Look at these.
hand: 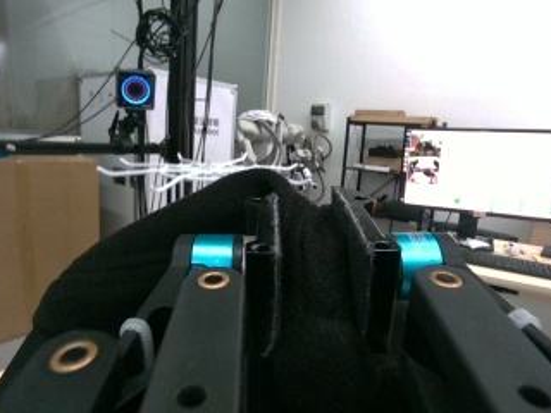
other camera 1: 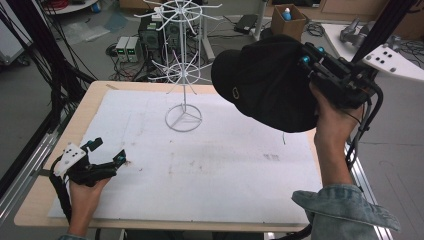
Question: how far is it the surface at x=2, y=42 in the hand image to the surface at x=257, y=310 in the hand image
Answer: About 3.02 metres

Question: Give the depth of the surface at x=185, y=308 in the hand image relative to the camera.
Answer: About 0.06 metres

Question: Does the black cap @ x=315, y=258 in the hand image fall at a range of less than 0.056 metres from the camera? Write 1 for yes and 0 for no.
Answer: 0

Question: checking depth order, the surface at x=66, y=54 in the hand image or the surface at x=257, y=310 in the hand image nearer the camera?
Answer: The surface at x=257, y=310 in the hand image

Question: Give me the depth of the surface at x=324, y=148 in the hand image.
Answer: About 3.55 metres

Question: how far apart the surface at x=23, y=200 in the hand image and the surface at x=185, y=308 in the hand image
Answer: About 2.04 metres

